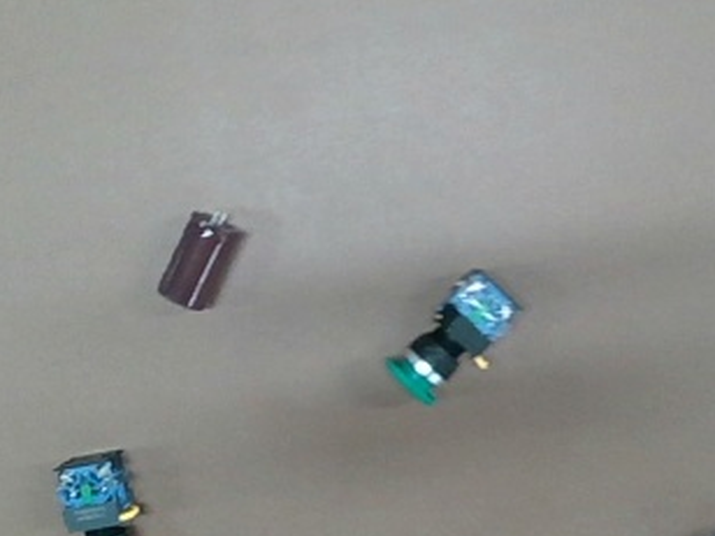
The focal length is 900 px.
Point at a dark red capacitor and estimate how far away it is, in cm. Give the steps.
Pixel: (203, 258)
Edge pixels: (181, 305), (222, 215)
Span in the image = √((222 - 181)² + (305 - 215)²) = 99 px
Physical span ≈ 5.7 cm
Distance from the camera = focal length · physical span / span in the image = 900 · 5.7 / 99 = 51.8 cm
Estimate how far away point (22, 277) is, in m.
0.535
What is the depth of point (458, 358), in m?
0.514
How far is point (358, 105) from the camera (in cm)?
52.2
